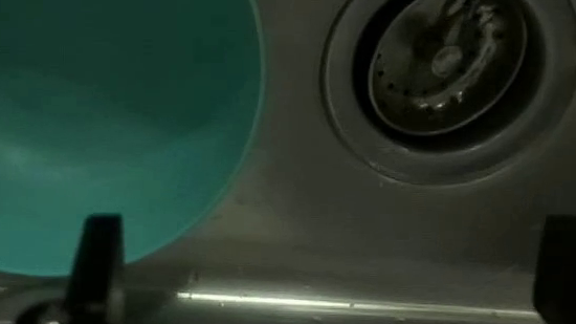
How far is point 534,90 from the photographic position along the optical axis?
0.379 meters

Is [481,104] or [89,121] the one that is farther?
[481,104]

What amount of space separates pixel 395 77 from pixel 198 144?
102 mm

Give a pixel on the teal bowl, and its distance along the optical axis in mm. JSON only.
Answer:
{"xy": [30, 49], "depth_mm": 332}

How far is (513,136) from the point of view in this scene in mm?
387

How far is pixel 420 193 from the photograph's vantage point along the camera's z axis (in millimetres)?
393

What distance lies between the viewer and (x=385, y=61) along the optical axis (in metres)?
0.367

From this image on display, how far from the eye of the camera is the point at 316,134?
14.65 inches

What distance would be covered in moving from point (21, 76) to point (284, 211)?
0.144m

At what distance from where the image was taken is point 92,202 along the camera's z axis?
1.107 ft

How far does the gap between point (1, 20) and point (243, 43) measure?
0.366 feet

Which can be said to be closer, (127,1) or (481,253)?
(127,1)

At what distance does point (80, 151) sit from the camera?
1.145 feet

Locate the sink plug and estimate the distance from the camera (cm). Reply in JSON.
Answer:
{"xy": [446, 59], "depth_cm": 37.6}

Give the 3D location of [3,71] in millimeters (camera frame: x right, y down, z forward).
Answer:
(-128, -41, 333)

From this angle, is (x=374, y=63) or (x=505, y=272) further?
(x=505, y=272)

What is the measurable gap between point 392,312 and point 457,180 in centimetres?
7.3

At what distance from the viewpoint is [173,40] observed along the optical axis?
329 mm

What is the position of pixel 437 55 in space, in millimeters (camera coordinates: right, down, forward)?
(69, -50, 373)
